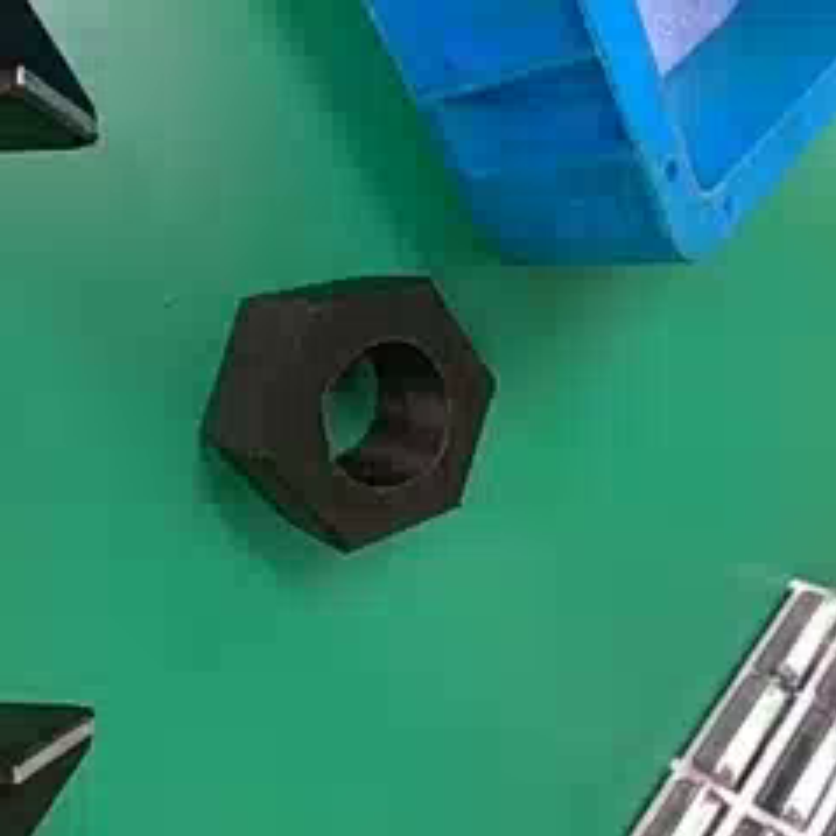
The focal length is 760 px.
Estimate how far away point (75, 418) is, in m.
0.24
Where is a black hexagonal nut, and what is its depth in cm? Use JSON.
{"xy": [313, 330], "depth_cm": 23.5}
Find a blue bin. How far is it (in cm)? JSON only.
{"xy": [624, 117], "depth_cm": 22.9}
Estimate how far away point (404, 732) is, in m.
0.35
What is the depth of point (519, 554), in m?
0.38
